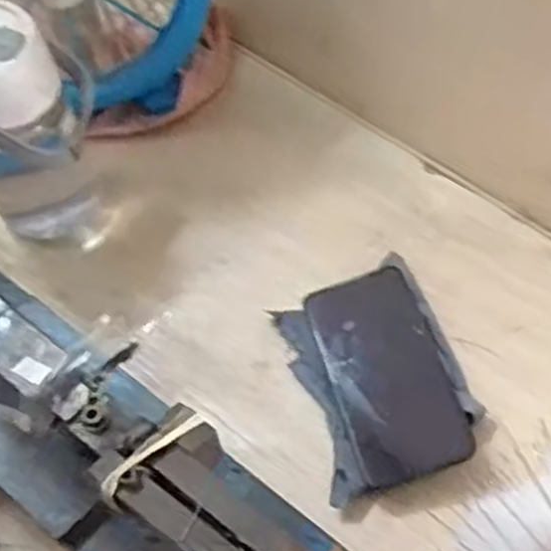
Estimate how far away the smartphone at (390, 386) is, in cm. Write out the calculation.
Edge pixels: (346, 281), (436, 472)
Actual size across the line of sight ~ 14.7 cm
Size in the image = sqrt((436 - 346)**2 + (472 - 281)**2) = 211 px
Focal length ~ 800 px
Distance from the camera = focal length * actual size / size in the image = 800 * 14.7 / 211 = 55.7 cm
